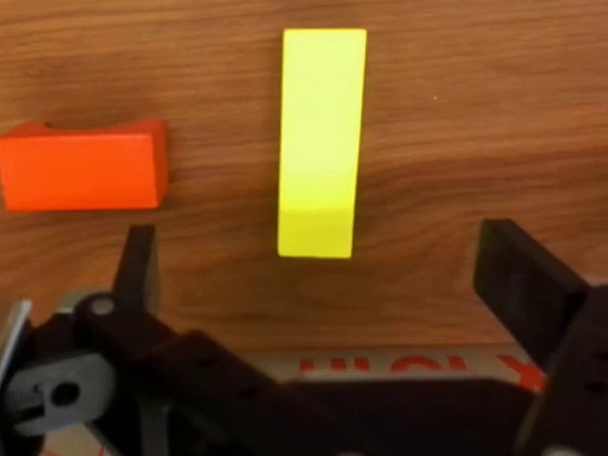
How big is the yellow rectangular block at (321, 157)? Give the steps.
Actual size ≈ 9.0 cm
Opposite edges: (318, 256), (325, 29)
Size in the image = √((325 - 318)² + (256 - 29)²) = 227 px
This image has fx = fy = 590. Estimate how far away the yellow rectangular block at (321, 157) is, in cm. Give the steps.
Distance from the camera = focal length · actual size / size in the image = 590 · 9.0 / 227 = 23.4 cm
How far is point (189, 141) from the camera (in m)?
0.254
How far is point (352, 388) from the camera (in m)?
0.094
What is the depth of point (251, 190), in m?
0.258
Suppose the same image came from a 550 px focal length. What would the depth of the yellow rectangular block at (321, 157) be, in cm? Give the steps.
Distance from the camera = focal length · actual size / size in the image = 550 · 9.0 / 227 = 21.8 cm
